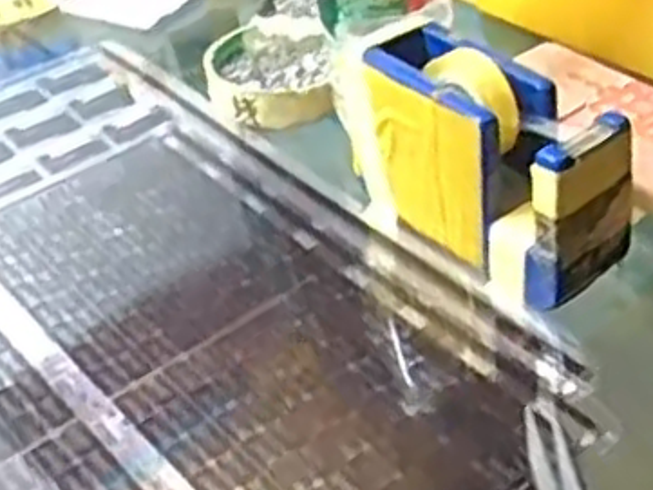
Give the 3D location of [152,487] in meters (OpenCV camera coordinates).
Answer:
(-0.059, 0.084, 0.396)

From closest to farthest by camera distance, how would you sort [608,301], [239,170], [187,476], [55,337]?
[187,476] < [55,337] < [239,170] < [608,301]

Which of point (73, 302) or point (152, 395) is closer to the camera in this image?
point (152, 395)

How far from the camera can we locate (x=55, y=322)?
470mm

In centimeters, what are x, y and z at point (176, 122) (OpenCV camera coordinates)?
(-7.8, -6.6, 58.1)

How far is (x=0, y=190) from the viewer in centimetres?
55.3

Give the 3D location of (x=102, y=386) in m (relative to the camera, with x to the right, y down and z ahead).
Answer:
(-0.085, 0.054, 0.438)

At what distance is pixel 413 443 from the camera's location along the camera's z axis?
392 millimetres

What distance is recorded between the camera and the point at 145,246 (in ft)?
1.65

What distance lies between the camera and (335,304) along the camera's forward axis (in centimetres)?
45.4

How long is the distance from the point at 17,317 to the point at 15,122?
16.6cm

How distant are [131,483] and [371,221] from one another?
0.16m

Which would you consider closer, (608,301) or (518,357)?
(518,357)

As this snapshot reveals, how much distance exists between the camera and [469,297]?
17.76 inches

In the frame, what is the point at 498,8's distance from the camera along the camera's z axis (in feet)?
2.14

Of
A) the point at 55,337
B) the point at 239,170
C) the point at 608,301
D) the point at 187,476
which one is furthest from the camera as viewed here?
the point at 608,301

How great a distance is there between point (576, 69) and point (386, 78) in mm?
159

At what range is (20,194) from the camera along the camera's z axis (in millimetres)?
548

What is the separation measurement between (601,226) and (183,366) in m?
0.17

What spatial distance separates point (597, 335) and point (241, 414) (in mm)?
361

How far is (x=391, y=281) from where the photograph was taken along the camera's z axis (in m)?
0.46

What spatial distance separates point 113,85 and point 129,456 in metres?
0.27

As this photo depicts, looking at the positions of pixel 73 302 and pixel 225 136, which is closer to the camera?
pixel 73 302
